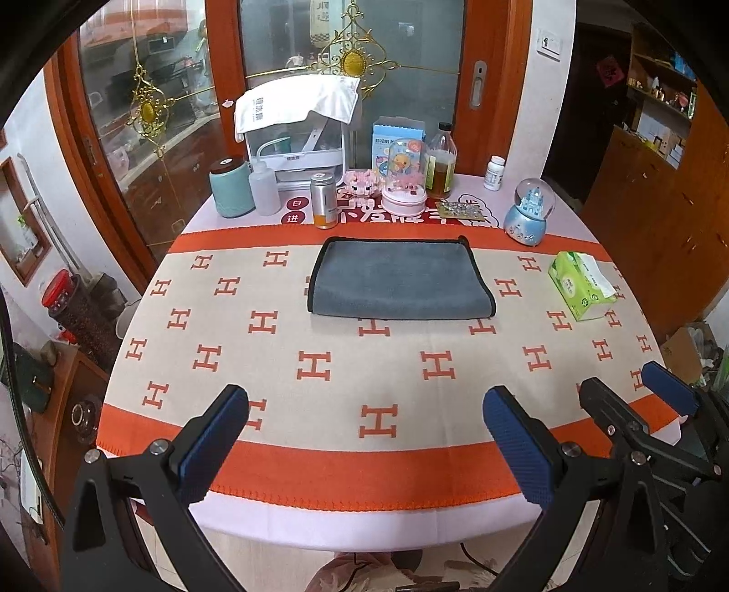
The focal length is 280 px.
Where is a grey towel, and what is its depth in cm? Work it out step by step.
Location: (401, 279)
Endpoints: (309, 278), (482, 278)
Size in the image = 482 - 309 = 173 px
Actual size ≈ 29.7 cm
Distance from the camera = focal length × actual size / size in the image = 280 × 29.7 / 173 = 48.1 cm
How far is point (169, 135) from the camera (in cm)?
67.1
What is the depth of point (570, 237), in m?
0.597
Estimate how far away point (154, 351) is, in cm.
38.6
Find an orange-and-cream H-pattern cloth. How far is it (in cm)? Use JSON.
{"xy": [319, 364], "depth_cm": 38.5}
